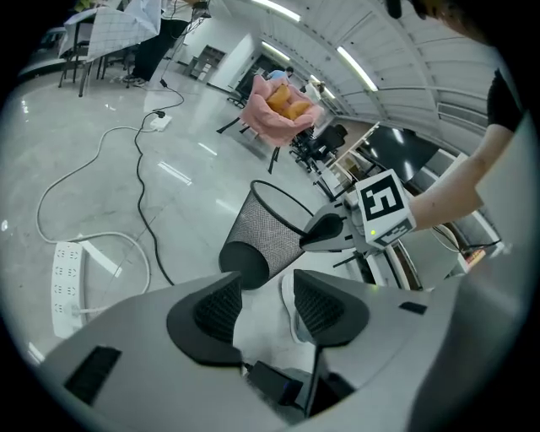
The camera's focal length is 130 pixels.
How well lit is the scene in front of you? It is brightly lit, with strip lights on the ceiling and reflections on the shiny floor.
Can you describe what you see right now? I see a bright indoor workspace with a glossy floor, where a person's arm is next to a second gripper with a black-and-white marker that is at the rim of a tilted mesh bin, with a pink chair, cables and a white power strip also in view.
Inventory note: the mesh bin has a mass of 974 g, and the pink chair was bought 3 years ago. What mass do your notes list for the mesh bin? The mesh bin is listed as 974 g.
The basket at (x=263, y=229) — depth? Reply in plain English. It's roughly 248 mm from the lens.
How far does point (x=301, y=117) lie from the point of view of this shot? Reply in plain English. About 863 mm from the camera.
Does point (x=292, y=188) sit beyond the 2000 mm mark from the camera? No
